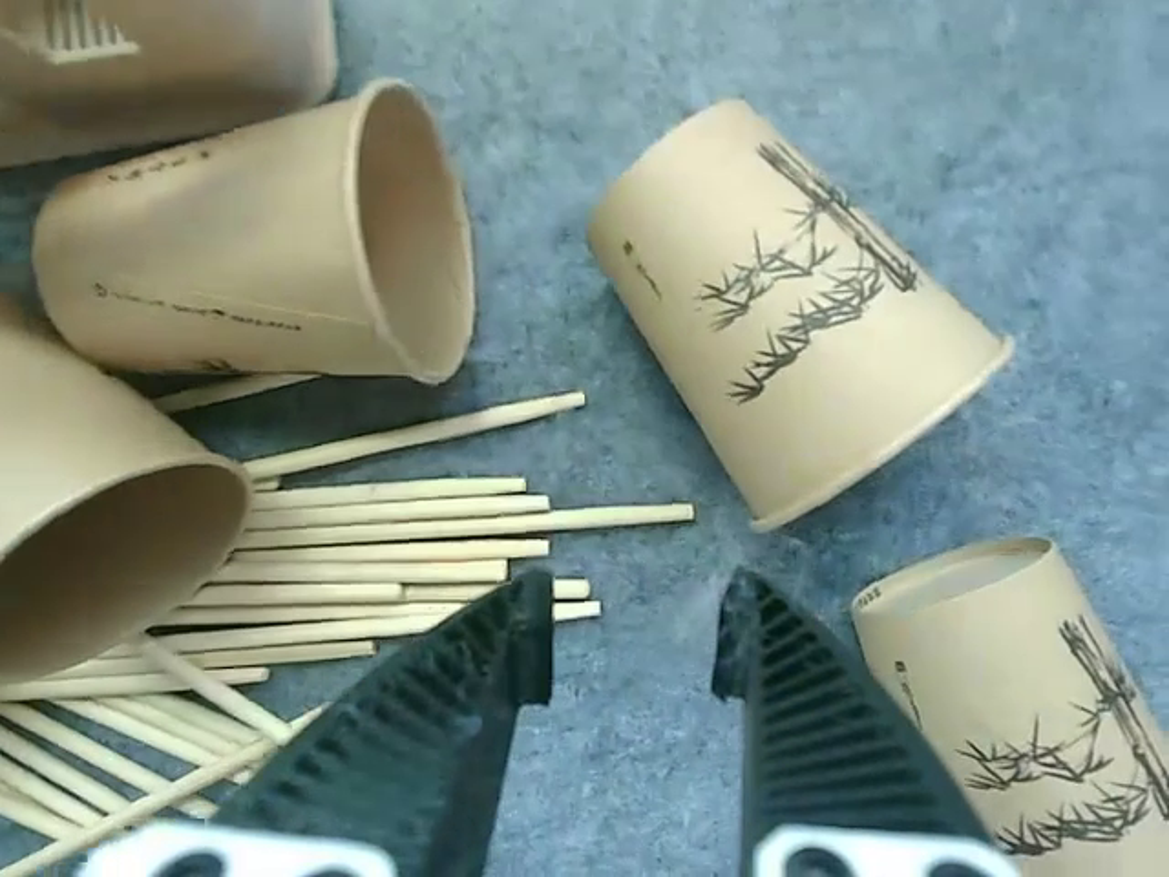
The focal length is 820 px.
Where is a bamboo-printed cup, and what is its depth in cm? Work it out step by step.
Location: (806, 311)
Opposite edges: (659, 141), (897, 453)
Span in the image = √((897 − 659)² + (453 − 141)²) = 392 px
Real span ≈ 8.7 cm
Distance from the camera = focal length × real span / span in the image = 820 × 8.7 / 392 = 18.2 cm
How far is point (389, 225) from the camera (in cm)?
23.0
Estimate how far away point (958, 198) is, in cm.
23.5
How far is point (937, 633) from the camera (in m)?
0.194
